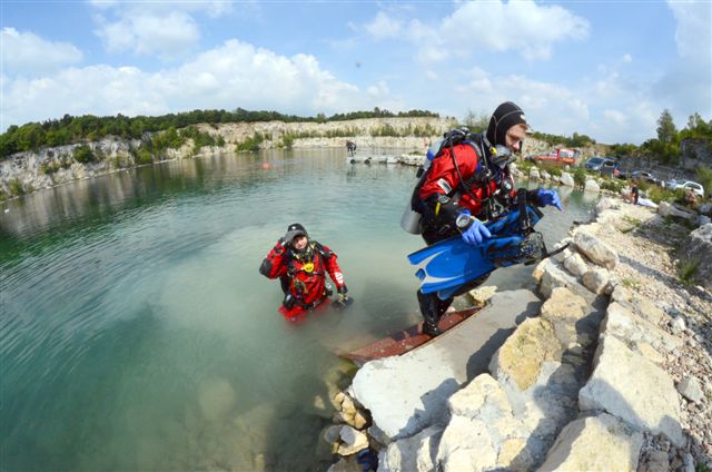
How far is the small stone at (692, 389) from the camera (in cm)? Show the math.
Edges: (678, 381), (704, 397)
Real size ≈ 27.9 cm
Size in the image = √((704 − 678)² + (397 − 381)²) = 31 px
Focal length ≈ 340 px
Depth = focal length × real size / size in the image = 340 × 27.9 / 31 = 306.0 cm
